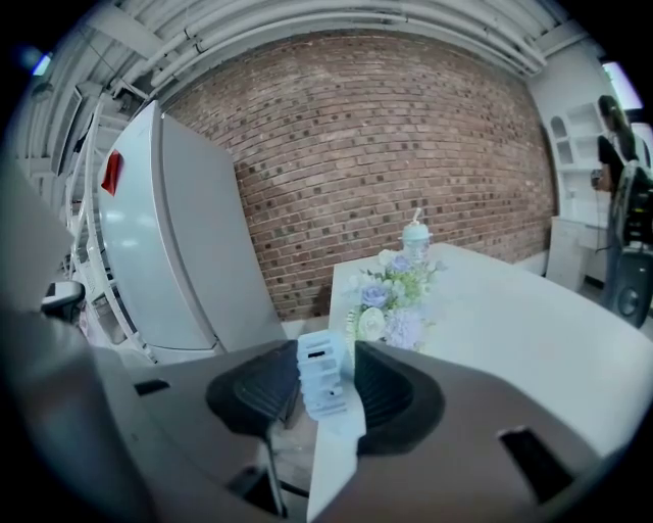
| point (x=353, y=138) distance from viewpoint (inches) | 28.8 |
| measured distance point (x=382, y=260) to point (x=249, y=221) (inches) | 34.6 |
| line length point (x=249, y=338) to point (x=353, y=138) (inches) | 46.0 |
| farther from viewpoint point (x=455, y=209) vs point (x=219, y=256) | point (x=455, y=209) |
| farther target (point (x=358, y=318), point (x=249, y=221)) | point (x=249, y=221) |
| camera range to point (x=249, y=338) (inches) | 23.8 |
